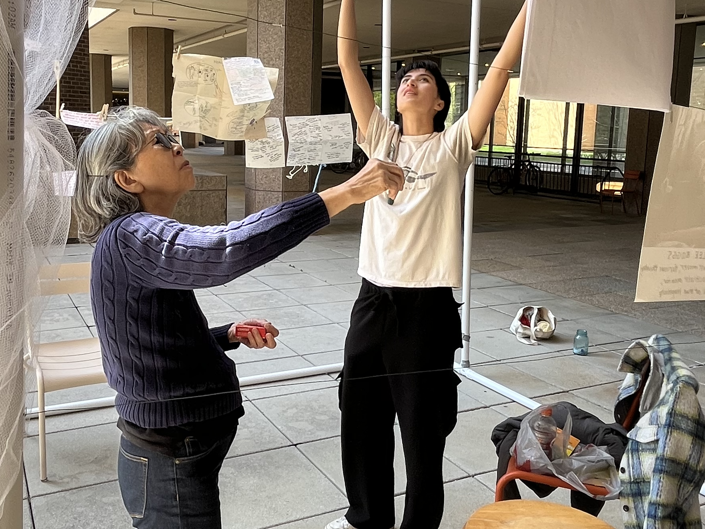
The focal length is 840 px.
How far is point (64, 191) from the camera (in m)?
1.796
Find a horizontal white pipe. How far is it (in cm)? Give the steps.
Pixel: (244, 385)
Opposite edges: (24, 414), (340, 365)
Size in pixels = √((340 − 24)² + (414 − 365)²) = 320 px
Physical size ≈ 161.7 cm
Distance = focal length × physical size ÷ size in pixels = 840 × 161.7 ÷ 320 = 424.5 cm
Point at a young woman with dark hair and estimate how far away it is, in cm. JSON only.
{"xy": [408, 290], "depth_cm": 264.3}
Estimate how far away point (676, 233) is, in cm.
176.3
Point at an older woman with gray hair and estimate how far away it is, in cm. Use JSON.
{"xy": [178, 449], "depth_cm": 168.1}
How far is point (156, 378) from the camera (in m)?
1.673
